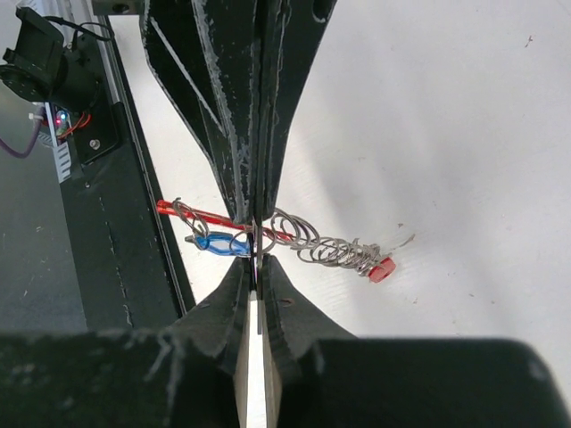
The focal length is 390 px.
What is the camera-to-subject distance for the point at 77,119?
523mm

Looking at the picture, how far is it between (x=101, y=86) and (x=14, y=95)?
186 millimetres

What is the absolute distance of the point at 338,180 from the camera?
0.404 metres

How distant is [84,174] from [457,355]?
0.560 m

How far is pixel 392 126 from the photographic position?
0.397m

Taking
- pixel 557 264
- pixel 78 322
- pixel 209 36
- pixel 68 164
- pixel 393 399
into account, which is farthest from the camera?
pixel 68 164

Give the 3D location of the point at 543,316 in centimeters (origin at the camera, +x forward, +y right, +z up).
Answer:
(33.2, 21.4, -8.6)

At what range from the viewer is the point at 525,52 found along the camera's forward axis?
37.2 centimetres

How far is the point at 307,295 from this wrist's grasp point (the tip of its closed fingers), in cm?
25.4

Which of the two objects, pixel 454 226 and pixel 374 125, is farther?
pixel 374 125

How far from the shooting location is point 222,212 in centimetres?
43.5

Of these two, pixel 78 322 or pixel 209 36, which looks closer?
pixel 209 36

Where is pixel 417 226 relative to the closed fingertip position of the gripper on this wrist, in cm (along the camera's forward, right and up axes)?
(22.4, 13.5, 0.8)

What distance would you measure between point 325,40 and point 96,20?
35.7 cm

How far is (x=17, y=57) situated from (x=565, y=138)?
1.820 ft

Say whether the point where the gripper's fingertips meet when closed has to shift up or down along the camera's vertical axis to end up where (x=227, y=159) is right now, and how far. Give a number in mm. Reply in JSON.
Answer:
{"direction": "up", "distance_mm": 39}

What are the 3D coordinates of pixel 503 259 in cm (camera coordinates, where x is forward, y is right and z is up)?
(34.7, 19.0, -3.9)

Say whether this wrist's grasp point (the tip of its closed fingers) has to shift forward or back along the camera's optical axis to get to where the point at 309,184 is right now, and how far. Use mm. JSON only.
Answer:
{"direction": "forward", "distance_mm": 264}

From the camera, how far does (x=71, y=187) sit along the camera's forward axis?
51.2 cm

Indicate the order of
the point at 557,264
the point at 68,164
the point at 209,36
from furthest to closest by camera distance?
the point at 68,164, the point at 557,264, the point at 209,36

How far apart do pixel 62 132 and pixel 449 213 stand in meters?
0.513

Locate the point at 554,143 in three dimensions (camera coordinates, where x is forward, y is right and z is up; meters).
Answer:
(0.351, 0.235, 0.062)

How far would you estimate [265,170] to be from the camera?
140 mm

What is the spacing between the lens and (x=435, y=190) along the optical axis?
1.226 feet

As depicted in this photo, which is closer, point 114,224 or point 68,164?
point 114,224

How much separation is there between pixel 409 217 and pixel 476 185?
0.065 meters

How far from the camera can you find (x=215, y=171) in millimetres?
154
